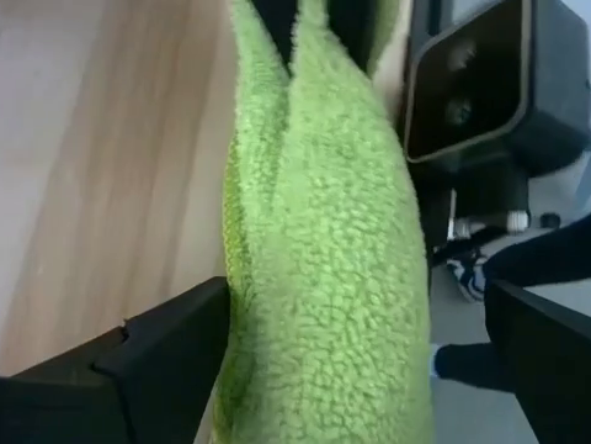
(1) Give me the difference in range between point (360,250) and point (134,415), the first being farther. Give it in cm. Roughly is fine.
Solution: Close to 2cm.
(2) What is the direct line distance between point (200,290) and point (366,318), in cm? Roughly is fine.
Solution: Just about 4cm.
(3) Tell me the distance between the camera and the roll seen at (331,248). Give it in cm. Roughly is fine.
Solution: The depth is 9cm.
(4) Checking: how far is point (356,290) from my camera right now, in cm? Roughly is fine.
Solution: Close to 8cm.
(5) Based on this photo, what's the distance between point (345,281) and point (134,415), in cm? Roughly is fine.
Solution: Roughly 5cm.
